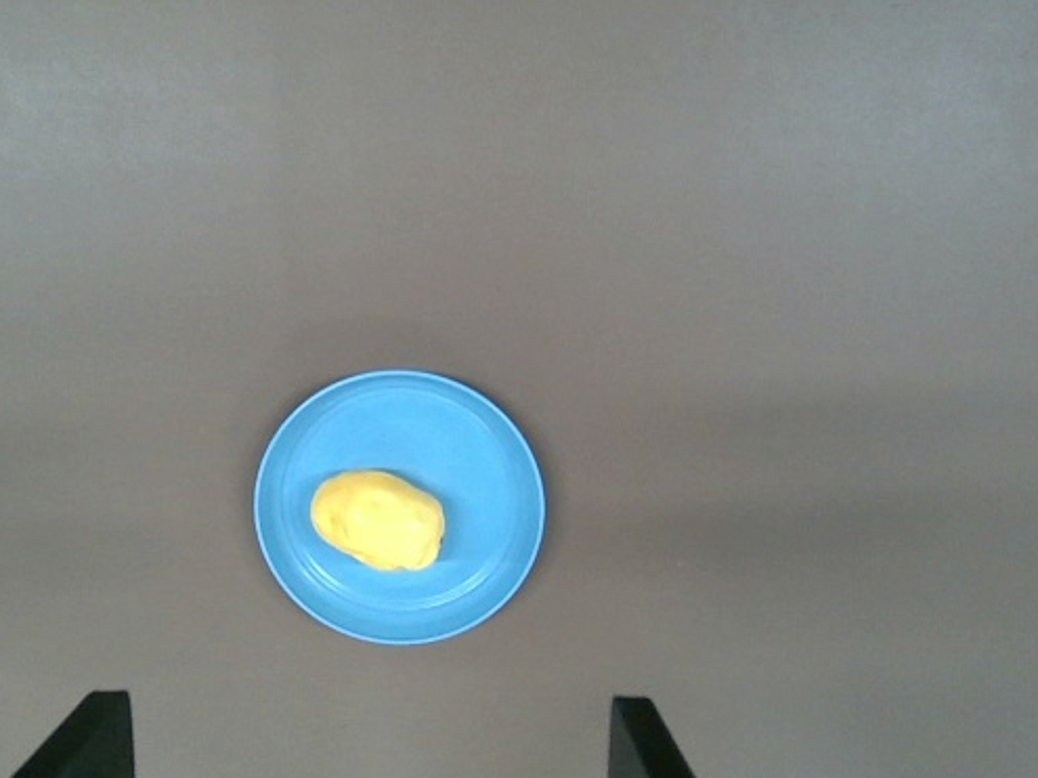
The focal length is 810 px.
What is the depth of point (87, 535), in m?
0.585
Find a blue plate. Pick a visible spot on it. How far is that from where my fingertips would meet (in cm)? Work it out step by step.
Where the fingertips would meet: pixel (379, 713), depth ≈ 16.4 cm
Blue plate: pixel (412, 424), depth ≈ 55.3 cm
Ahead = object depth - fingertip depth = 55.3 - 16.4 = 38.9 cm
Right of the fingertips ≈ -0.3 cm
Down from the fingertips ≈ -5.6 cm
Total distance = sqrt(ahead^2 + right^2 + down^2) = sqrt(38.9^2 + (-0.3)^2 + (-5.6)^2) = 39.3 cm
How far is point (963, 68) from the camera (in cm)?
50.1
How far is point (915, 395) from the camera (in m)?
0.546
